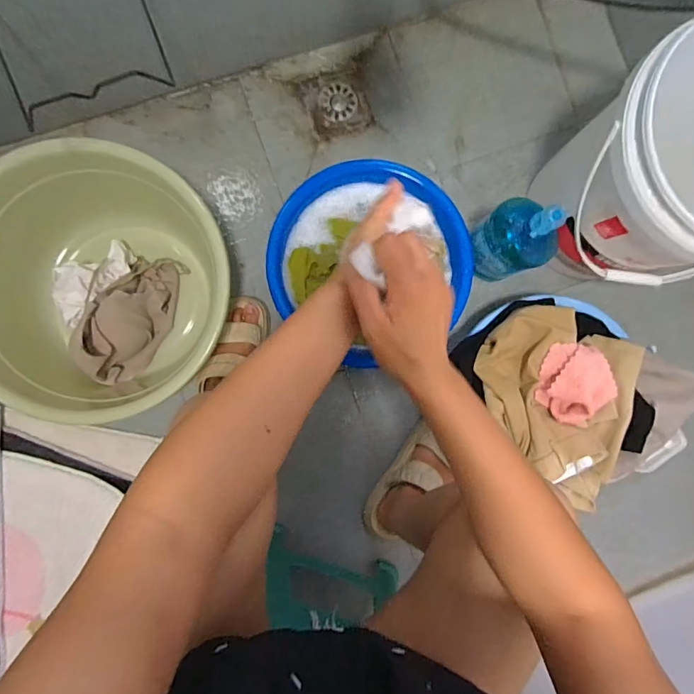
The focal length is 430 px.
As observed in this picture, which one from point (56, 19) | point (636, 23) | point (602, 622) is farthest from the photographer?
point (636, 23)

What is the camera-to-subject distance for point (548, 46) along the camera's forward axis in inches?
32.11

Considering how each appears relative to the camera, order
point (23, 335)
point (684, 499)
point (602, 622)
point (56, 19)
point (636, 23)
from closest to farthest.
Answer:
point (602, 622)
point (56, 19)
point (23, 335)
point (636, 23)
point (684, 499)

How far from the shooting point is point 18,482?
27.94 inches

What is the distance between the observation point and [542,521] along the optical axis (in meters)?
0.33

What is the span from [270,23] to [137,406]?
622 millimetres

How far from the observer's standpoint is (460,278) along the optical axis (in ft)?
2.44

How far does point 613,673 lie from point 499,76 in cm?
90.3

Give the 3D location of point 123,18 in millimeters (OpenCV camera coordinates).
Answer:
(-290, -427, 562)

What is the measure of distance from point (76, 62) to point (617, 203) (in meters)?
0.76

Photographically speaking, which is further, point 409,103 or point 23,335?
point 409,103

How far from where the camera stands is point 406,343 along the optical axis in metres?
0.33

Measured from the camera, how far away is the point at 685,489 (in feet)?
2.84

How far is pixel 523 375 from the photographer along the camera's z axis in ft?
2.26

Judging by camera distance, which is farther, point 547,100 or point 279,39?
point 547,100

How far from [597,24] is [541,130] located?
0.715 ft

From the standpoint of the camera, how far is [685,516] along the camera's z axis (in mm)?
869

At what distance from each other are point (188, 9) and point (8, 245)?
0.42 metres

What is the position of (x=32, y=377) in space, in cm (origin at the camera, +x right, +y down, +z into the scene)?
(-48.0, 4.6, 66.0)

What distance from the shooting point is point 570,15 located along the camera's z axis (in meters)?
0.81

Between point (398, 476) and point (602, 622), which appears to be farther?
point (398, 476)

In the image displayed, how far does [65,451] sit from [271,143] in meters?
0.64

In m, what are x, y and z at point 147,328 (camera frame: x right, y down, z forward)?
(-0.339, -0.031, 0.736)
